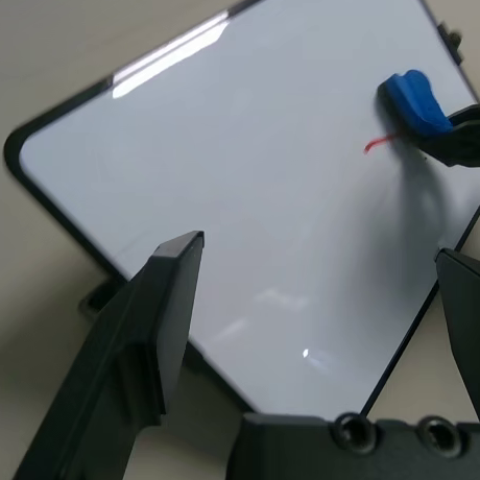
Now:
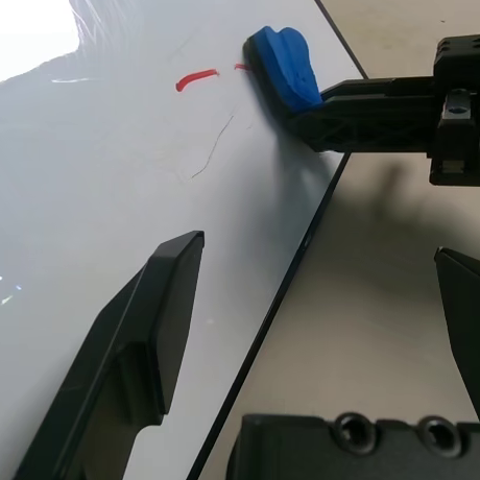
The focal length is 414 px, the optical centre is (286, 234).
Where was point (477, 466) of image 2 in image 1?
on the gripper
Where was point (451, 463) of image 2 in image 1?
on the gripper
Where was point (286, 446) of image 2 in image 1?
on the gripper
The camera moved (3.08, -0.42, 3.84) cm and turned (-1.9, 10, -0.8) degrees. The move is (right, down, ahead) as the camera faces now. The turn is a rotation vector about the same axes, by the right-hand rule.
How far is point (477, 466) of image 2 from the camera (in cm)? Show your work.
Match in image 1: it moves with the camera, so can't triangulate
Depth: about 5.5 cm
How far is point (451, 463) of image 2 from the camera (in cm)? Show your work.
Match in image 1: it moves with the camera, so can't triangulate
Depth: about 5.5 cm
